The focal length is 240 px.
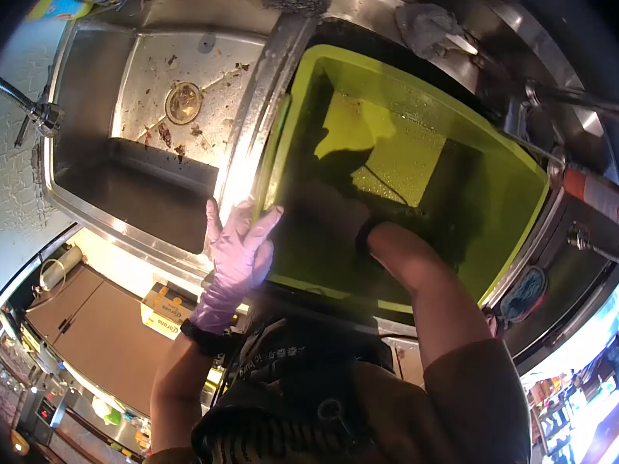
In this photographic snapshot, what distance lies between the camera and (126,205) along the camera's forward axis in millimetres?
462

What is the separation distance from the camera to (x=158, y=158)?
24.55 inches

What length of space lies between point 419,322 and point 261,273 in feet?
0.72

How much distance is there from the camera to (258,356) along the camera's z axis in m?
0.34

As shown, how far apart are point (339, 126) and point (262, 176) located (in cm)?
29.8

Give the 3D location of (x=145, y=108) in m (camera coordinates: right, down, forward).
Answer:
(-0.443, -0.338, 0.467)

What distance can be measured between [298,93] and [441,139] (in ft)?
1.37

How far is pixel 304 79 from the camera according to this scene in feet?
0.74

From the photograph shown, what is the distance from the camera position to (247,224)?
11.94 inches

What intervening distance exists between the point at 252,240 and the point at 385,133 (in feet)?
1.29

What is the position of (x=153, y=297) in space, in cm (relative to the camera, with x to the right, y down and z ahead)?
(-101.9, 41.8, 127.3)

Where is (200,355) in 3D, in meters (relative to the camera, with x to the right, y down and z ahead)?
(-0.154, 0.172, 0.277)

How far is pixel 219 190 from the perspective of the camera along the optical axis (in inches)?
12.37

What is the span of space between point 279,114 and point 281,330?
1.099ft

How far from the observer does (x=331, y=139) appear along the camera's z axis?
502mm

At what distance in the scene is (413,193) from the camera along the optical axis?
55.0 centimetres

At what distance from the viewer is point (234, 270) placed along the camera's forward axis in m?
0.32
